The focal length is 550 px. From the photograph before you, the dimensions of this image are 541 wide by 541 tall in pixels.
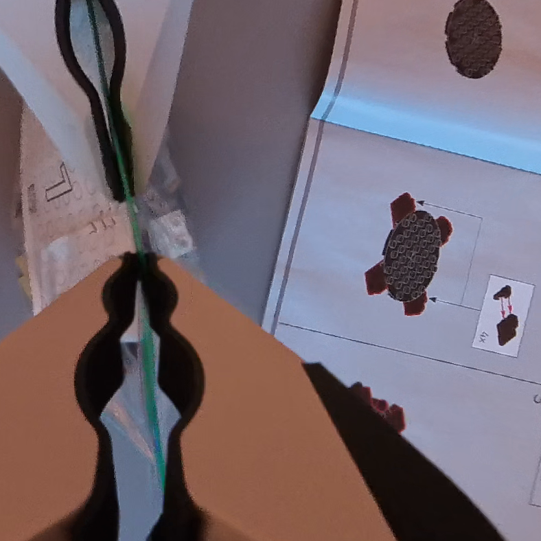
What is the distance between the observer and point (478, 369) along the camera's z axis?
303 millimetres

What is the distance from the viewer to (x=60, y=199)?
17.3cm

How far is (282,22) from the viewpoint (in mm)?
286

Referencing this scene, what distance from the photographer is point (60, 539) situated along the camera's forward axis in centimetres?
6.2

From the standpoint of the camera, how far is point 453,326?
0.301 meters

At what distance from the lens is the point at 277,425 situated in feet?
0.277
